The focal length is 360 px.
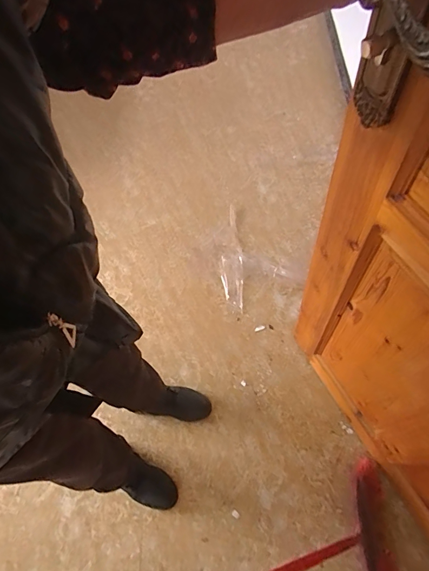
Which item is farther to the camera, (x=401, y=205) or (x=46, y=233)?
(x=401, y=205)

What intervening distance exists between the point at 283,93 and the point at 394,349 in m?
1.455

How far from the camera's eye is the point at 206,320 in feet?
4.117

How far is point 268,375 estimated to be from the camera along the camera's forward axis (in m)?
1.148

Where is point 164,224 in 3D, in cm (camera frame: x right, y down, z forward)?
(-19.2, -24.2, 144.6)

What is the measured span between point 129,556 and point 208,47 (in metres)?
1.148

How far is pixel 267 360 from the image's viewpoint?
117.4 centimetres

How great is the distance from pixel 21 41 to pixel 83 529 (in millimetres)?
1172

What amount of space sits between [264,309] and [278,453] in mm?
450

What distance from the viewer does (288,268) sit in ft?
4.289

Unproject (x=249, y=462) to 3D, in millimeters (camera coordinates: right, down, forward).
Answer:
(102, 509, 1050)

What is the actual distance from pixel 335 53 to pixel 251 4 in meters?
1.630

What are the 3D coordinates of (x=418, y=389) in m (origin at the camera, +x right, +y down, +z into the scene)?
(0.358, 0.183, 0.622)

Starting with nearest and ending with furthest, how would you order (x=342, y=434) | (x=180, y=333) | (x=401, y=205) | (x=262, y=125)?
(x=401, y=205)
(x=342, y=434)
(x=180, y=333)
(x=262, y=125)

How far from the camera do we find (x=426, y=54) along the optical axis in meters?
0.250

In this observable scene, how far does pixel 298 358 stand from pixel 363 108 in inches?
34.95

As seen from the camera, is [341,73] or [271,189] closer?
[271,189]

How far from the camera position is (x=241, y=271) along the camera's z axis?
4.327ft

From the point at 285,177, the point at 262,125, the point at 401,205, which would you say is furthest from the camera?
the point at 262,125

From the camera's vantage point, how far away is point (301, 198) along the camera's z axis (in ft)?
4.724

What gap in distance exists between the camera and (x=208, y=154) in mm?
1588

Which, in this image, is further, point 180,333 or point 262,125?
point 262,125

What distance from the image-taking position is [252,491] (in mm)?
1015
